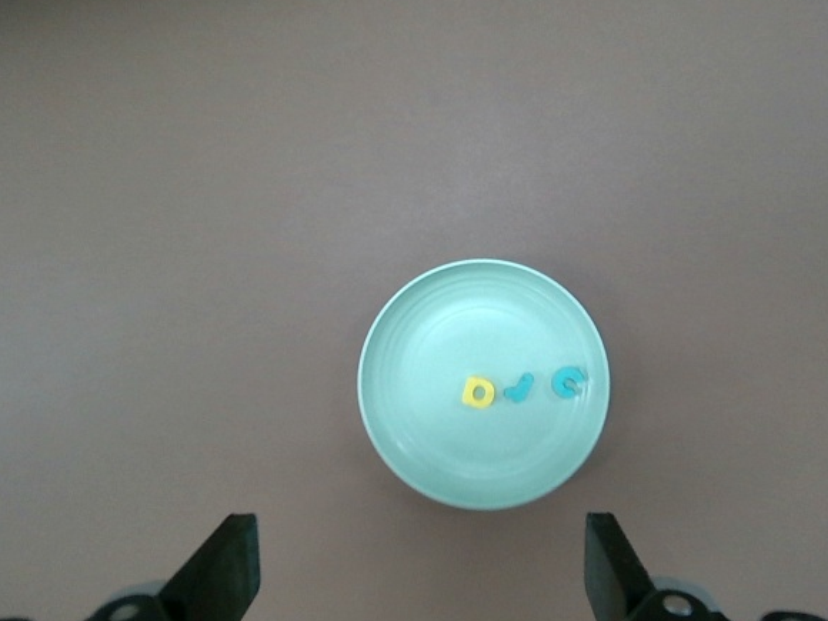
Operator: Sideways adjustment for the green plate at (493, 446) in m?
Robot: right: 0.038 metres
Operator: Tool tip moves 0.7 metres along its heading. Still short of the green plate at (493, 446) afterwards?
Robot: no
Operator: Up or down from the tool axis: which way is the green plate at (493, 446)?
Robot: down
